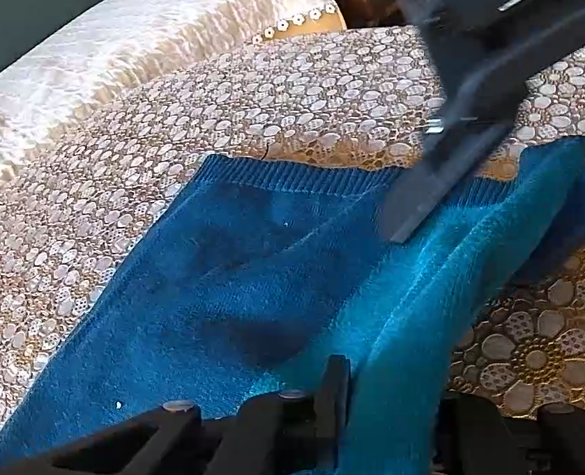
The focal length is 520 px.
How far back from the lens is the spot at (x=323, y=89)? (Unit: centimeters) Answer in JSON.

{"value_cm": 33.9}

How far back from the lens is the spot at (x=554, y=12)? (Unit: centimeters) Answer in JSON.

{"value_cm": 9.4}

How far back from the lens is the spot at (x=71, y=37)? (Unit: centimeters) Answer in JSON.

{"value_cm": 95.0}

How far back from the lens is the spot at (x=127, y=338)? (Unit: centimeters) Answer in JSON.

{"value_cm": 21.4}

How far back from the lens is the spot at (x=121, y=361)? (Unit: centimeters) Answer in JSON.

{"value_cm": 20.6}

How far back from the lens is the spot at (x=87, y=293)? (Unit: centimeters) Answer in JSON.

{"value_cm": 26.4}

